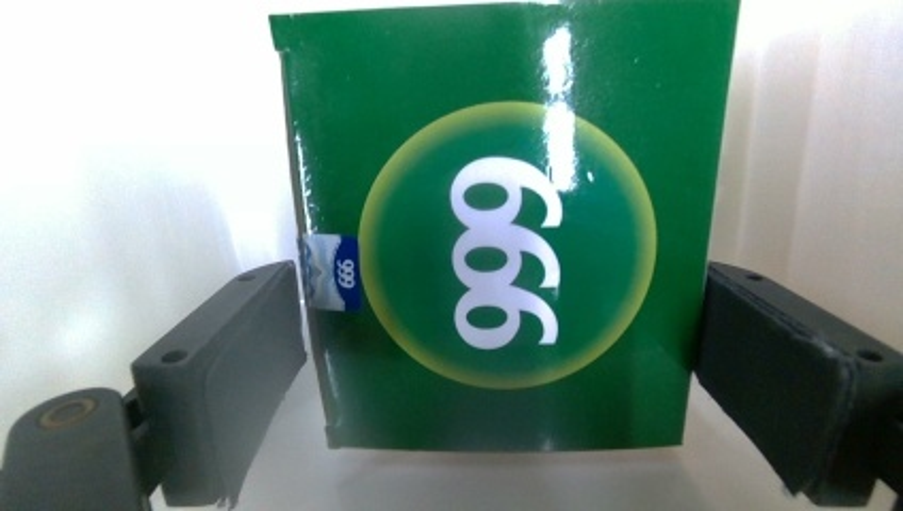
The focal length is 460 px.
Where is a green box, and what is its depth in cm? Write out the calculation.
Pixel: (505, 124)
Endpoints: (300, 233), (707, 221)
Size in the image = √((707 − 300)² + (233 − 221)²) = 407 px
Physical size ≈ 6.7 cm
Depth = focal length × physical size ÷ size in the image = 460 × 6.7 ÷ 407 = 7.6 cm
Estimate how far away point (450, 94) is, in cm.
7.0
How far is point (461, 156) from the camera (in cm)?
7.3
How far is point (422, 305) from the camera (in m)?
0.079
